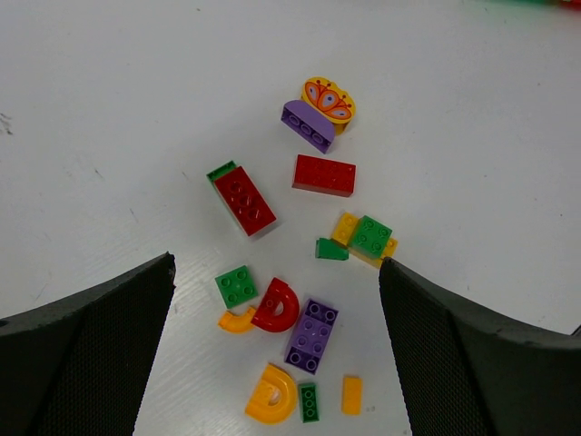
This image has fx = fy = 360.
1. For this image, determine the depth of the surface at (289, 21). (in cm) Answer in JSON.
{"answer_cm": 43}
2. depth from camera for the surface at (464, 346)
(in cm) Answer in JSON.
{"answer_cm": 8}
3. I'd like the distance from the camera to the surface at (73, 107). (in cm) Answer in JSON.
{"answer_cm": 37}
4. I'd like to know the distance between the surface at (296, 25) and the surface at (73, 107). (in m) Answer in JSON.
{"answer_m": 0.27}
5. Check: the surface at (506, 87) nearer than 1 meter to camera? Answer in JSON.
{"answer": true}
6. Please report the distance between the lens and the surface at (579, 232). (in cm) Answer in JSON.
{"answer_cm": 42}
